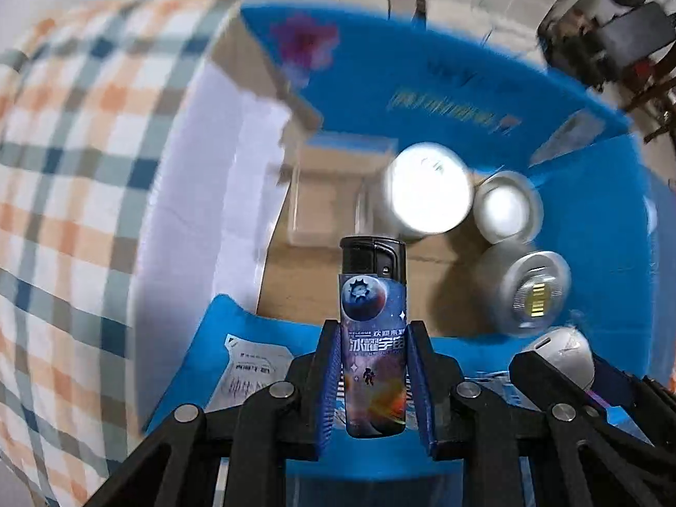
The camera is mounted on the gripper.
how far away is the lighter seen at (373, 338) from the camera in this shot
Depth: 11.0 cm.

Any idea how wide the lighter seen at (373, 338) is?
Just about 2.4 cm.

